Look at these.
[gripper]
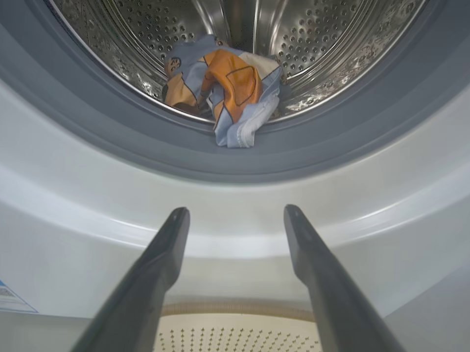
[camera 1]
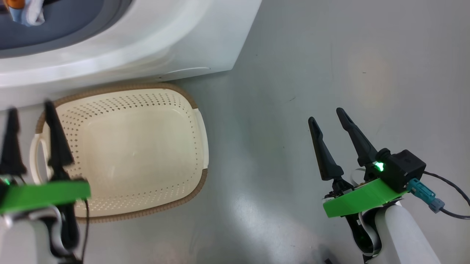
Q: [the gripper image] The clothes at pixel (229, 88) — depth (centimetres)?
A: 21.2
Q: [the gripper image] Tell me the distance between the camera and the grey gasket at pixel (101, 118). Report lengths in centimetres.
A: 16.1
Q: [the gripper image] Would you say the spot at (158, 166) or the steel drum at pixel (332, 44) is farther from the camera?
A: steel drum at pixel (332, 44)
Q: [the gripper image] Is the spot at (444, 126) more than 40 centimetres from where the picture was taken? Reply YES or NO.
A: NO
